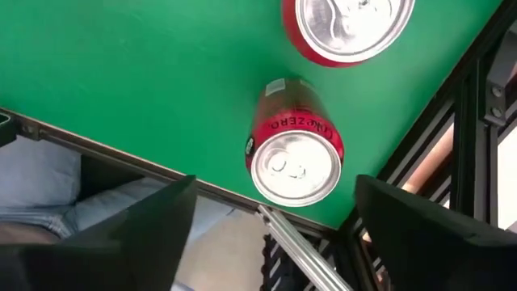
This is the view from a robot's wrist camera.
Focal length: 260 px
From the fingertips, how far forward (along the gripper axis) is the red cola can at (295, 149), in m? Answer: 0.051
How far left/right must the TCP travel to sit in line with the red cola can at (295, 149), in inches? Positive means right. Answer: 0.5
